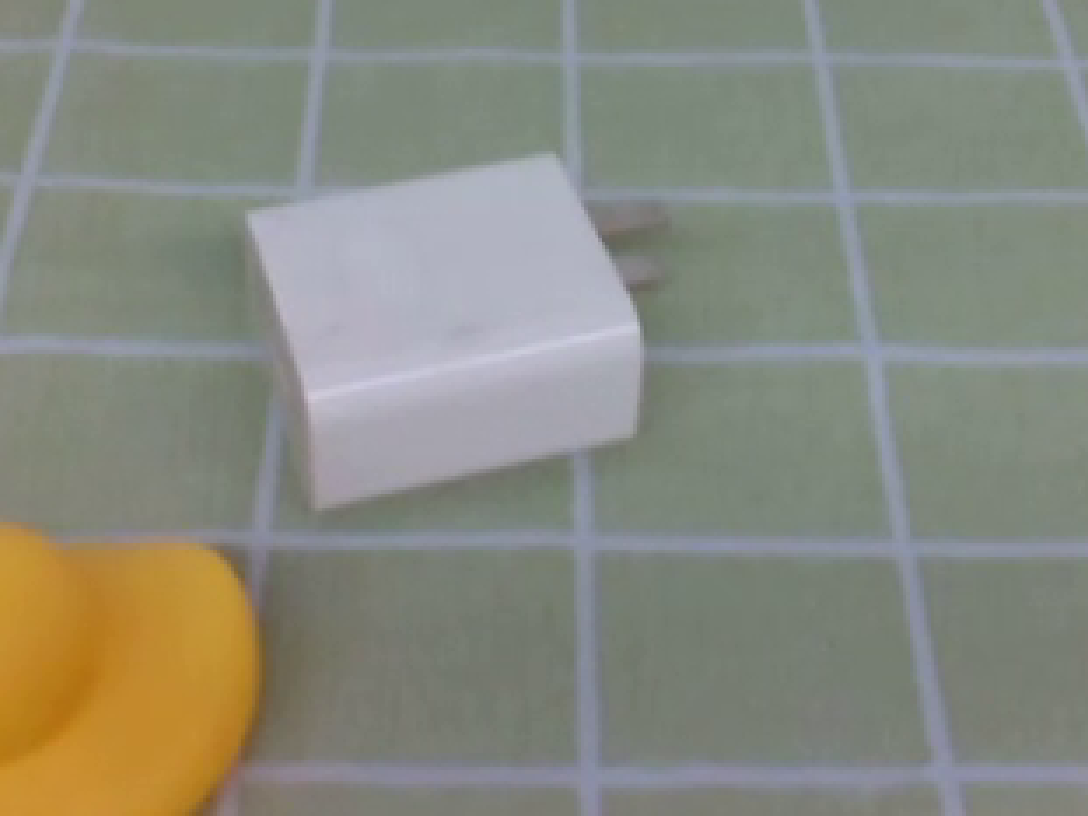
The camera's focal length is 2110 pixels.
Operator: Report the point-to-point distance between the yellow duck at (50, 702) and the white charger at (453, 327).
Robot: 88 millimeters
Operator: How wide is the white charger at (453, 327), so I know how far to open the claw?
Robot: 57 millimeters
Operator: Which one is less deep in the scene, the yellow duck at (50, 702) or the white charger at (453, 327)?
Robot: the yellow duck
